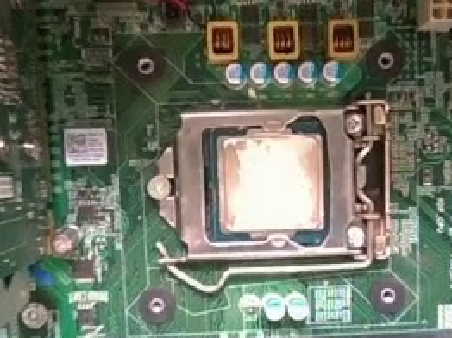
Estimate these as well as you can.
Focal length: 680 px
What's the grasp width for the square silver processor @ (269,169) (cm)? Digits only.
3.3
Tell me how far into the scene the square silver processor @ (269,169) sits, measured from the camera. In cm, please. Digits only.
21.1
